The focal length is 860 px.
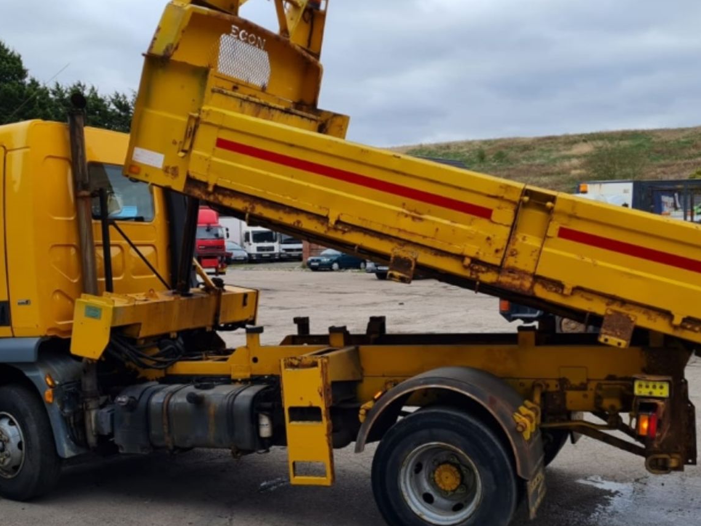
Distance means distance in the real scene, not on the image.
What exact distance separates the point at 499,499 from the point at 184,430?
7.19 feet

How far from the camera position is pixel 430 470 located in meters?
5.02

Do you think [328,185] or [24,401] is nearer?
[328,185]

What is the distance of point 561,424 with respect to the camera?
529 cm

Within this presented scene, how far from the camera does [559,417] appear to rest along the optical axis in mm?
5376

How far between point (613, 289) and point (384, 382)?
1.67 metres

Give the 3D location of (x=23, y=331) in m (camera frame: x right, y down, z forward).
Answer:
(-2.25, 0.47, 5.85)

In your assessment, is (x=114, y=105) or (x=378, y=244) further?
(x=114, y=105)

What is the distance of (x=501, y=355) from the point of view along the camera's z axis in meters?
5.34

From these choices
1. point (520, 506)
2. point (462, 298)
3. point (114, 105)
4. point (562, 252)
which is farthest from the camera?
point (114, 105)

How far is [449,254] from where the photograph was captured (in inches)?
190

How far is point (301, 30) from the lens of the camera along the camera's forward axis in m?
6.45

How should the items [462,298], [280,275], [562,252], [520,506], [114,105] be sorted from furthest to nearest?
[114,105]
[280,275]
[462,298]
[520,506]
[562,252]

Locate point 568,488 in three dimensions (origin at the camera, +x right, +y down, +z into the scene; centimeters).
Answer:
(157, 163, 629)

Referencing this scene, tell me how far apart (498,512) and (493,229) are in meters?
1.55

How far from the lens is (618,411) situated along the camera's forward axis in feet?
17.2

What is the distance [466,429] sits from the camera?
4809 mm

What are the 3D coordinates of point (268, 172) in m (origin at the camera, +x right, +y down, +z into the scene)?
(-0.49, -0.54, 5.12)

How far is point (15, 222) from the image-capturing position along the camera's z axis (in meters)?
5.82

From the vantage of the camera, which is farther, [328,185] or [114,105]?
[114,105]

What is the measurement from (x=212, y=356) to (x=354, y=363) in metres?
1.36

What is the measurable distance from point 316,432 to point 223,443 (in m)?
0.78

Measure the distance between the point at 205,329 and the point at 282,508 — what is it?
1795mm
